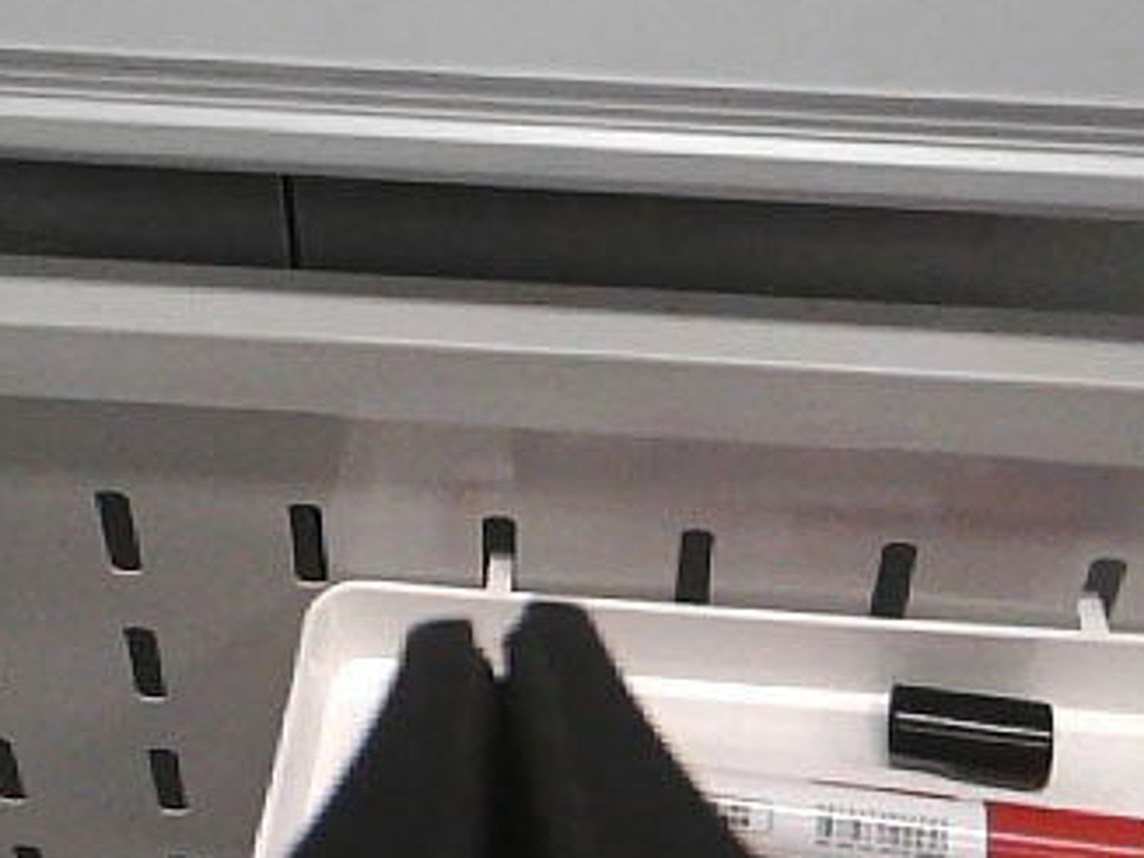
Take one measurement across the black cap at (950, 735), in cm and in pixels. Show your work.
Actual size ≈ 3.1 cm
Edge pixels: (890, 729), (1049, 747)
Apparent size = √((1049 − 890)² + (747 − 729)²) = 160 px
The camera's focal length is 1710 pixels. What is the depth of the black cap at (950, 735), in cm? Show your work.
Distance from the camera = focal length × actual size ÷ apparent size = 1710 × 3.1 ÷ 160 = 33.1 cm
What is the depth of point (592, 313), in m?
0.313
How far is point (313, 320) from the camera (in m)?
0.312
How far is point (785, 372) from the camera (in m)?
0.307
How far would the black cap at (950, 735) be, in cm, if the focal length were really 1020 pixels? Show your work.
Distance from the camera = focal length × actual size ÷ apparent size = 1020 × 3.1 ÷ 160 = 19.8 cm
